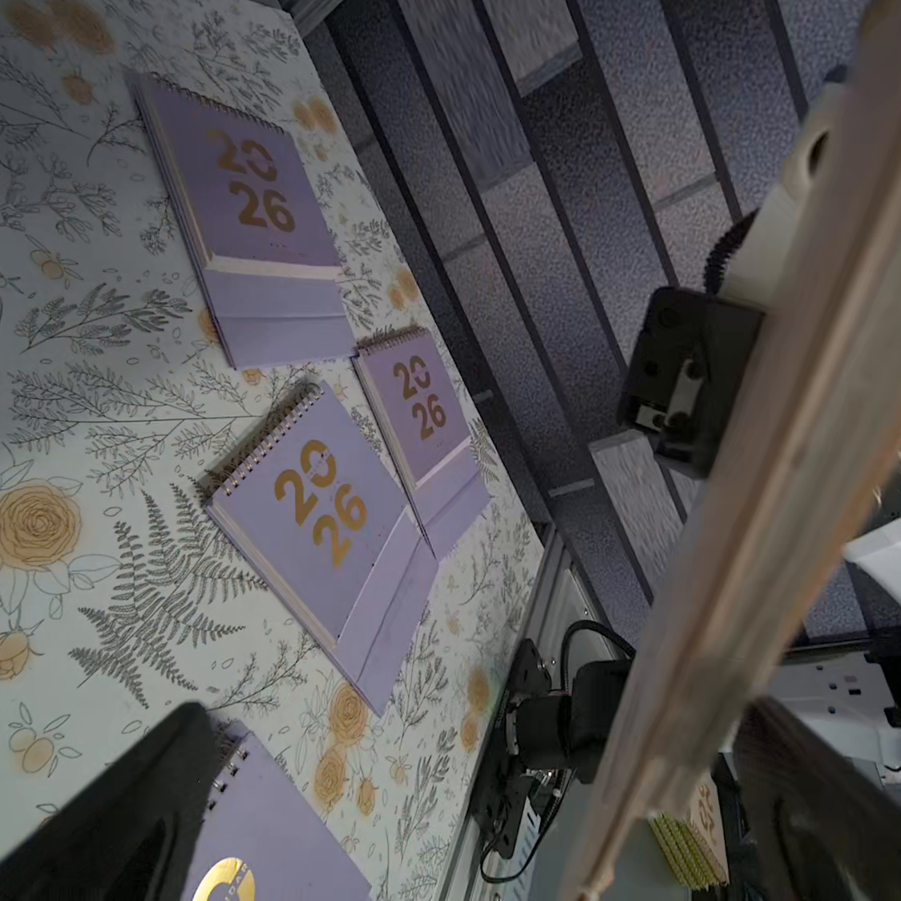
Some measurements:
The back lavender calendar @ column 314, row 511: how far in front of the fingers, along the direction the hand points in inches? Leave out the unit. 10.9
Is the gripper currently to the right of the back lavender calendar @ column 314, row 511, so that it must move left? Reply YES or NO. YES
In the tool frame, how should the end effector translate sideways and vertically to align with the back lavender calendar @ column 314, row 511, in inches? left by 4.7, then down by 6.3
